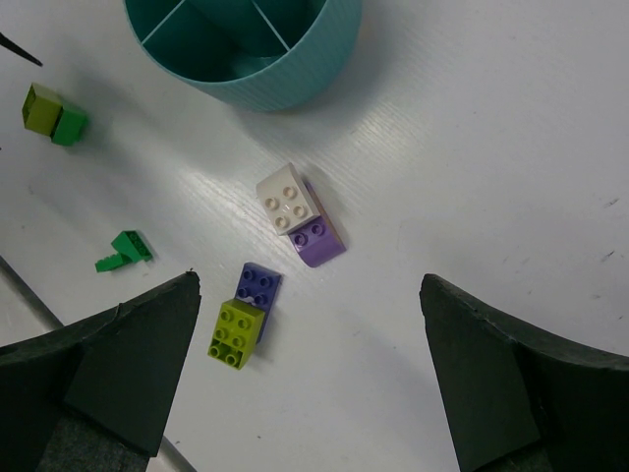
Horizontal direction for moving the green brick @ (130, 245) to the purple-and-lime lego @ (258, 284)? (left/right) Right
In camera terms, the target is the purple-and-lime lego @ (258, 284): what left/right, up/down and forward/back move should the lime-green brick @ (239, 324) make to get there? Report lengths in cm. 1.3 cm right; 2.9 cm up; 1.6 cm forward
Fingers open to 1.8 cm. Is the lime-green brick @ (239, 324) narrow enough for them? No
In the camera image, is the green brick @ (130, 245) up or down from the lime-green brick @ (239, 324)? Up
